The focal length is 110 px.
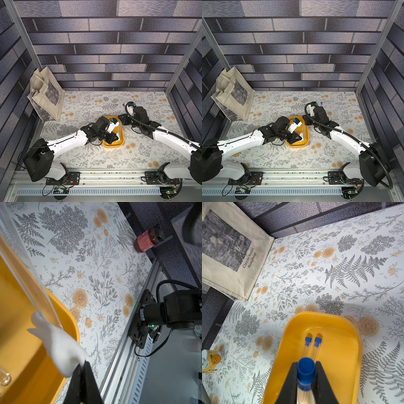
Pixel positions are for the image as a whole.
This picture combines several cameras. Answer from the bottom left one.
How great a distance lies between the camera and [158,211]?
1.563 feet

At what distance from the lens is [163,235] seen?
1.408 feet

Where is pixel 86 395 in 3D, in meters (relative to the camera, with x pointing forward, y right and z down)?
(0.064, -0.008, 0.049)

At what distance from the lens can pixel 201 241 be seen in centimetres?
49.2

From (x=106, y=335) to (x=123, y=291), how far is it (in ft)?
0.483

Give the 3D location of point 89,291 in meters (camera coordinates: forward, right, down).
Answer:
(0.276, -0.029, -0.027)

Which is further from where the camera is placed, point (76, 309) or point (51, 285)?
point (76, 309)

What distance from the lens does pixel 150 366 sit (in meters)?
0.383

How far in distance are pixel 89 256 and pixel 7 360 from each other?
26.7 cm

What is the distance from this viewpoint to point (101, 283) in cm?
30.7

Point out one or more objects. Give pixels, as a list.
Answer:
- white cloth (61, 347)
- held tube (15, 254)

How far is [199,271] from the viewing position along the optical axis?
0.565 m

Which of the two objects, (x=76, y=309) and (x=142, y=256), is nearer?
(x=76, y=309)

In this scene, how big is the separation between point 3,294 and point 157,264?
0.615 meters

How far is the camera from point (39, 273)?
199 millimetres

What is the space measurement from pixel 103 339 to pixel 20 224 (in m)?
0.284

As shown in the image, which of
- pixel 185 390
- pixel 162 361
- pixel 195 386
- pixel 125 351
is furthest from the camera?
pixel 195 386

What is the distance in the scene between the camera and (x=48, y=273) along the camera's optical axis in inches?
8.29
